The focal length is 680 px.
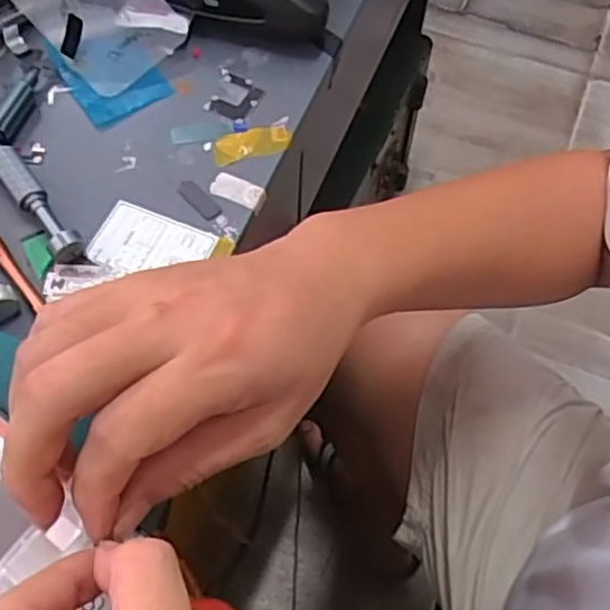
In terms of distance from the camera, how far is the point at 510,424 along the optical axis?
53.9cm

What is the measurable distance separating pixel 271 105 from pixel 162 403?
22.9 cm

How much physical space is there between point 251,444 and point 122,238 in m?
0.146

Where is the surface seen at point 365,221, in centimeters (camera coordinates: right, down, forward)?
(3.0, -4.2, 33.7)

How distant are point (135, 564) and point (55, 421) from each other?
53mm

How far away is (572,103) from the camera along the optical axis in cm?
137.1

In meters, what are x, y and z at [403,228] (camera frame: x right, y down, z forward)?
(0.049, -0.038, 0.336)

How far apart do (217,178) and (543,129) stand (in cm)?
113.1

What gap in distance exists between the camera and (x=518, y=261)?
38.0cm

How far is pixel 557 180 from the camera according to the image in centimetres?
40.6

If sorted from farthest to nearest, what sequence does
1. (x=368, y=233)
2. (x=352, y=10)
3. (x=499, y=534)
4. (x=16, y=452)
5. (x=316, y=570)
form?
(x=316, y=570) → (x=499, y=534) → (x=352, y=10) → (x=368, y=233) → (x=16, y=452)

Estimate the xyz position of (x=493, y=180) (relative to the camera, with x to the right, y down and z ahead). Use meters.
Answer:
(0.110, -0.074, 0.398)

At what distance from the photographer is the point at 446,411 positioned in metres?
0.551

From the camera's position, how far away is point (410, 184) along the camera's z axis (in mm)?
1249

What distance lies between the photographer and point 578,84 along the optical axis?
1.394 m

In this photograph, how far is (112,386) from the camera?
0.775 ft

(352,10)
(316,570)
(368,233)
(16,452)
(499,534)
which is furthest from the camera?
(316,570)

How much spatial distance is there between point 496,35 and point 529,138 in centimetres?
30.0

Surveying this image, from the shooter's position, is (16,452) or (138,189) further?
(138,189)

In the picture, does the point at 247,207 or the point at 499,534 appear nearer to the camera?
the point at 247,207

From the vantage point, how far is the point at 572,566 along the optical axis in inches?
13.56

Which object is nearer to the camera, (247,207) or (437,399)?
(247,207)

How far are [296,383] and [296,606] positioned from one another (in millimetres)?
783
